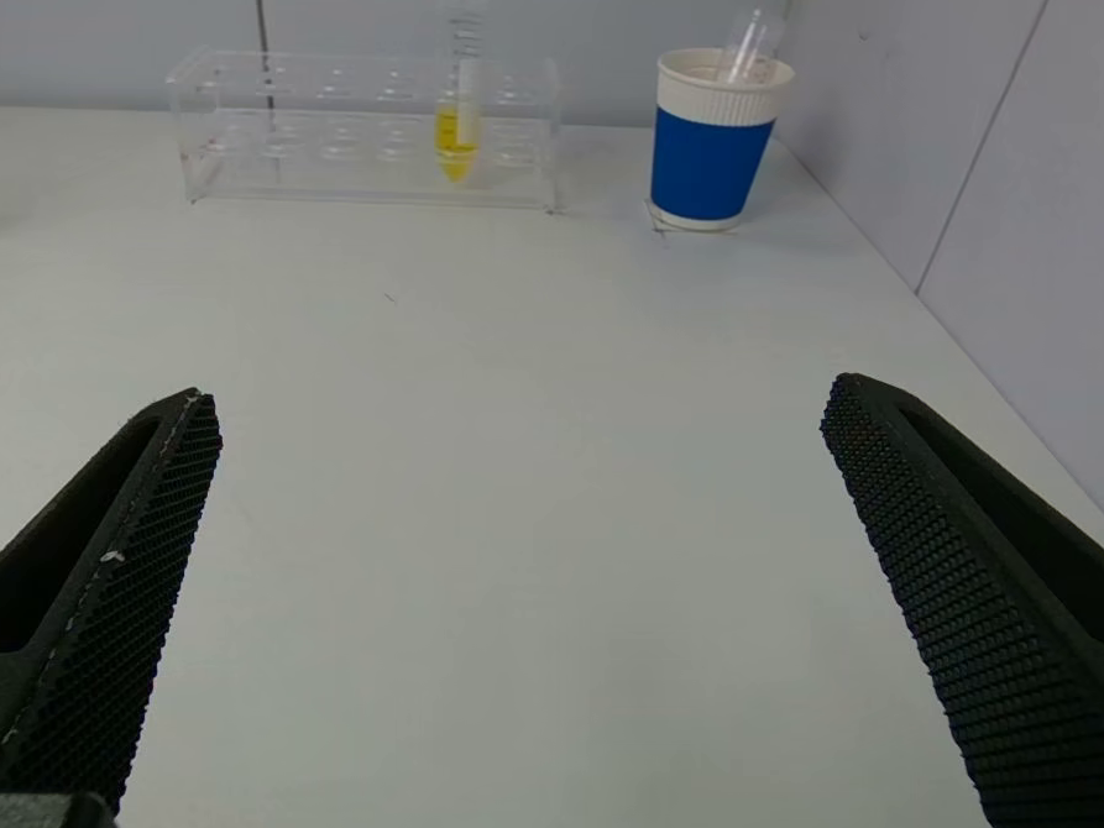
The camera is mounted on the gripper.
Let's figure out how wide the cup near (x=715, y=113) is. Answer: approximately 0.063 m
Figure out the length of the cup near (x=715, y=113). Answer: approximately 0.109 m
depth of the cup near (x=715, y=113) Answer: approximately 0.449 m
